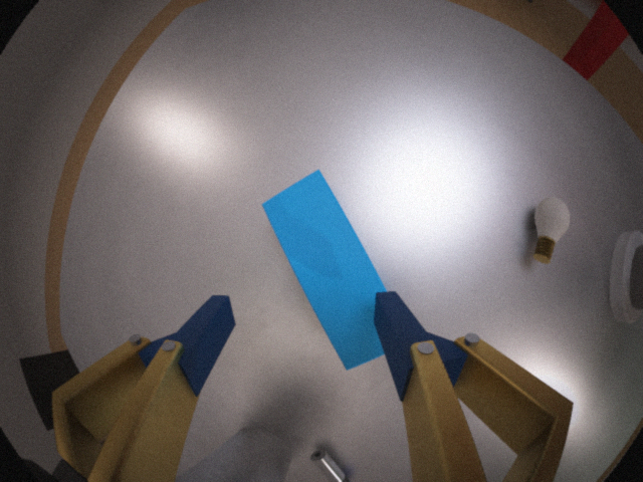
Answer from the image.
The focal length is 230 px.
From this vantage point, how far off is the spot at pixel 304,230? It's about 12.0 cm away.
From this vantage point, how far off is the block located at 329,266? It's about 11.6 cm away.
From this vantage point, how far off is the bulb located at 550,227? It's about 9.3 cm away.
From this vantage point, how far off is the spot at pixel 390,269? It's about 13.5 cm away.
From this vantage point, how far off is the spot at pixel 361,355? It's about 10.9 cm away.
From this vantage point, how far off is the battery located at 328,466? It's about 11.7 cm away.
